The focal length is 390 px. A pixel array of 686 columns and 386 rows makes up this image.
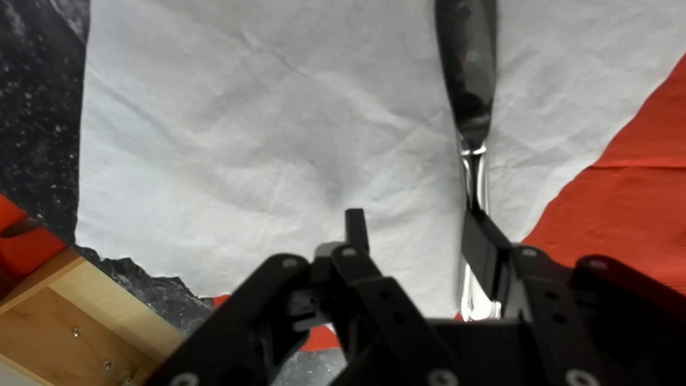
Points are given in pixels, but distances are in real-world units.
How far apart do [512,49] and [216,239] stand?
15.0 cm

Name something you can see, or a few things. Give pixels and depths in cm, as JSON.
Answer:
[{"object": "white napkin", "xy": [268, 161], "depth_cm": 16.7}, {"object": "table knife", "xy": [474, 114], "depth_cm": 15.2}]

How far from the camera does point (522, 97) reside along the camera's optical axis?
0.149 m

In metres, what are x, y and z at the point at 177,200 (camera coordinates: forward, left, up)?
(0.179, 0.076, -0.003)

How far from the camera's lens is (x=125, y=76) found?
149 mm

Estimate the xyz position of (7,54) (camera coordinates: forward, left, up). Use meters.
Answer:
(0.147, 0.127, 0.052)

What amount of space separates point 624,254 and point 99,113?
0.796 feet

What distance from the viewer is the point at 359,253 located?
0.125 meters

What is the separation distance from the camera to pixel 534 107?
0.151 metres

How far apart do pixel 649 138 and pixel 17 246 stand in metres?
0.502

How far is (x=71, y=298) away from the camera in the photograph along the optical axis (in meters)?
0.445

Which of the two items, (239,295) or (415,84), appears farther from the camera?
(415,84)

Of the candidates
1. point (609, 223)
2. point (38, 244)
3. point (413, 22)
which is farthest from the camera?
point (38, 244)

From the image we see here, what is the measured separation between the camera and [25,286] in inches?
14.41

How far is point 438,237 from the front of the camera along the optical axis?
0.186 metres

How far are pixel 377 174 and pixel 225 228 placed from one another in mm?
77

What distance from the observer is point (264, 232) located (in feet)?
0.612

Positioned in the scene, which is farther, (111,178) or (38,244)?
(38,244)
